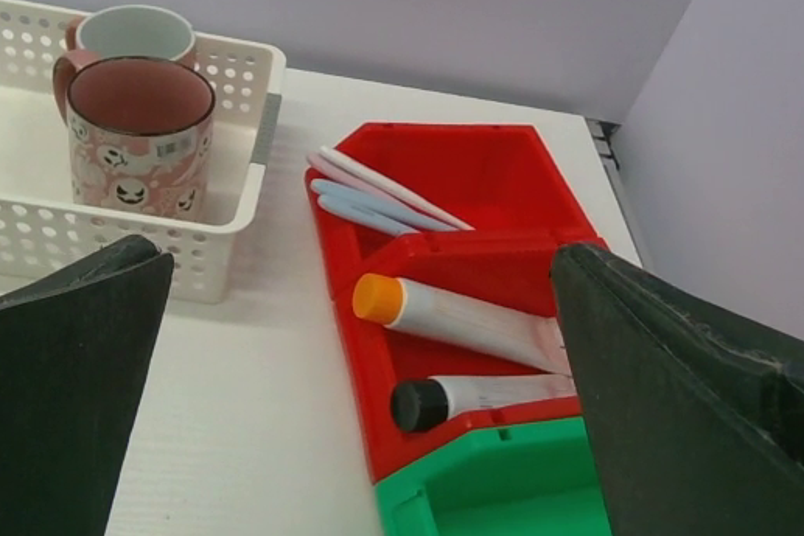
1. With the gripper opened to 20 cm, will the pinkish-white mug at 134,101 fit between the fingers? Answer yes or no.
yes
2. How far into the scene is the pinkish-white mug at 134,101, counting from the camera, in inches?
15.7 in
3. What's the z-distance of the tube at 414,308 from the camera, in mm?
393 mm
